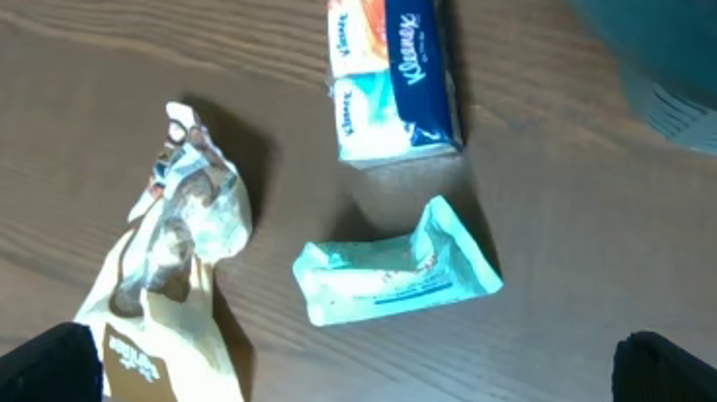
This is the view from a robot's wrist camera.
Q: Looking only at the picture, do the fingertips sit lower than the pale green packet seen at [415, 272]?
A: yes
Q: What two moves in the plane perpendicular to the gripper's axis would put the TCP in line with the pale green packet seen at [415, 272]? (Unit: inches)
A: 1.4 in to the right and 6.5 in down
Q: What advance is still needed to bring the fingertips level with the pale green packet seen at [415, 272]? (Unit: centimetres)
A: 23.1 cm
